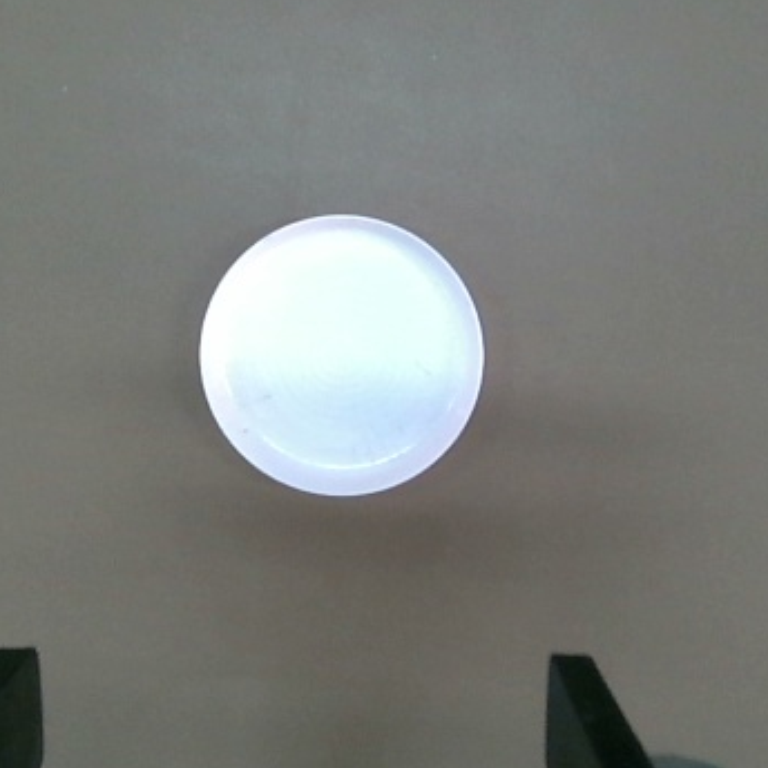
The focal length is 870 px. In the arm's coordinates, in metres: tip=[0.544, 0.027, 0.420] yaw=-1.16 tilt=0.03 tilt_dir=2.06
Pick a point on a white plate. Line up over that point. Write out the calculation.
White plate: pixel (340, 347)
Going straight down, the gripper lands at: (353, 377)
Offset right in the image ≈ -0.009 m
Offset up in the image ≈ 0.020 m
Image right, in the arm's axes = (cos(yaw), sin(yaw)) = (cos(-1.16), sin(-1.16)) = (0.399, -0.917)
Image up, in the arm's axes = (-sin(yaw), cos(yaw)) = (0.917, 0.399)
Move = offset right × image right + offset up × image up = -0.009 × (0.399, -0.917) + 0.020 × (0.917, 0.399) = (0.015, 0.016) m
Goal = tip + move = (0.544, 0.027) + (0.015, 0.016) = (0.559, 0.043) m
Length of the move = √(0.015² + 0.016²) = 0.022 m
Lined up to begin with (within 0.02 m)? 0.022 ≥ 0.02, so no
